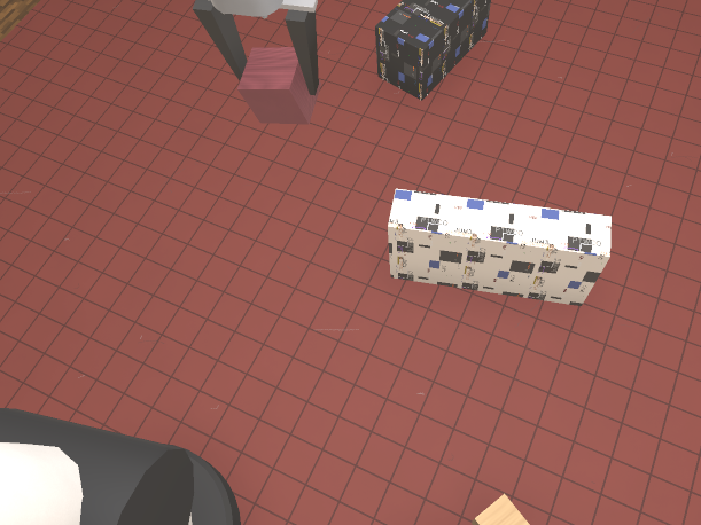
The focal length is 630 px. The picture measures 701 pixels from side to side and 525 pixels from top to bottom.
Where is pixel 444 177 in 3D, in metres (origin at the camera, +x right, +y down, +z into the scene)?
(0.097, -0.088, 0.653)

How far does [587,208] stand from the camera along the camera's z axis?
2.038 feet

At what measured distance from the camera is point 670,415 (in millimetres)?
521

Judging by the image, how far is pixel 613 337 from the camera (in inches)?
21.92

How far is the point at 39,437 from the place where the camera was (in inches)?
14.04

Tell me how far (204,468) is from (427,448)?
0.596 ft

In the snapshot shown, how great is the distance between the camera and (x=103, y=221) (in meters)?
0.662

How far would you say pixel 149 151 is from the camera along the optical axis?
2.300ft

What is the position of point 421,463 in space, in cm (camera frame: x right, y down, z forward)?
(5.9, 16.7, 52.0)

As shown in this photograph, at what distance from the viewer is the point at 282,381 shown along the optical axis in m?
0.564

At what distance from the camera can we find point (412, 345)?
56.9cm

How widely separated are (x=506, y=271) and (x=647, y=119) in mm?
268

